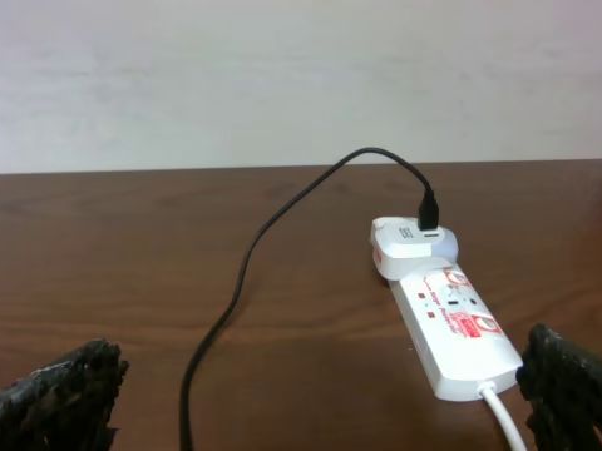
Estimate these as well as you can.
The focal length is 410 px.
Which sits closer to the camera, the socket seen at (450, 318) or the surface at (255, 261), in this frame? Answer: socket seen at (450, 318)
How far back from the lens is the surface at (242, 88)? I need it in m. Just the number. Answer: 0.564
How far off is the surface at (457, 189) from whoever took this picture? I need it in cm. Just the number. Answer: 56.2
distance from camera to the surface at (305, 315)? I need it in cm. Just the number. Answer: 34.9
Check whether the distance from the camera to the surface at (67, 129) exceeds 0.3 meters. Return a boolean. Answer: true
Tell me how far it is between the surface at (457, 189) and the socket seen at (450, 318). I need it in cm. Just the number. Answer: 30.0
